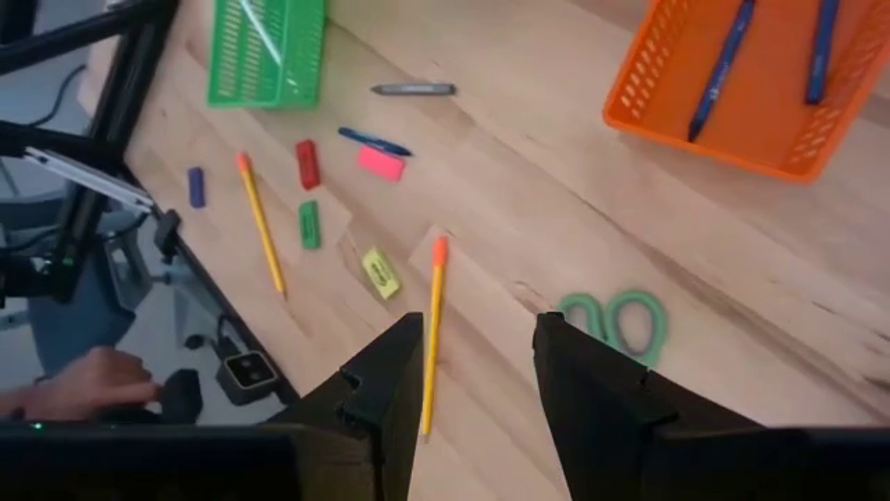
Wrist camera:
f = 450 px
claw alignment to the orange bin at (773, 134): 191 millimetres right; 28 millimetres up
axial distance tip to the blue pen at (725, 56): 212 millimetres
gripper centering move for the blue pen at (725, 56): 167 millimetres right; 73 millimetres up
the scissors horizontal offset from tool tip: 105 millimetres right
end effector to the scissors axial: 189 millimetres
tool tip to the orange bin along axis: 185 millimetres
